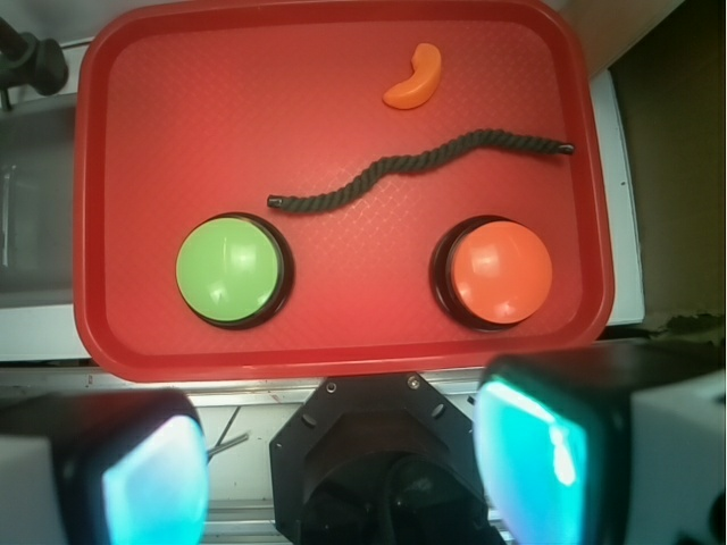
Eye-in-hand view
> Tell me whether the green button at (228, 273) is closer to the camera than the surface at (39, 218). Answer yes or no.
yes
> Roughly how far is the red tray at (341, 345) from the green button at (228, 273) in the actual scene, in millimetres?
As the crow flies, the red tray at (341, 345) to the green button at (228, 273) is 99 millimetres.
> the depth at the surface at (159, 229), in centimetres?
From where the picture was taken, the surface at (159, 229) is about 28.7 centimetres away.
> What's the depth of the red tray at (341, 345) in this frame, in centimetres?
In camera coordinates, the red tray at (341, 345) has a depth of 28.4 centimetres.
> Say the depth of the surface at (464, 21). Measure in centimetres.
From the lens, the surface at (464, 21) is about 30.3 centimetres away.
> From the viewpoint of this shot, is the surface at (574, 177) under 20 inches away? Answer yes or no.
yes
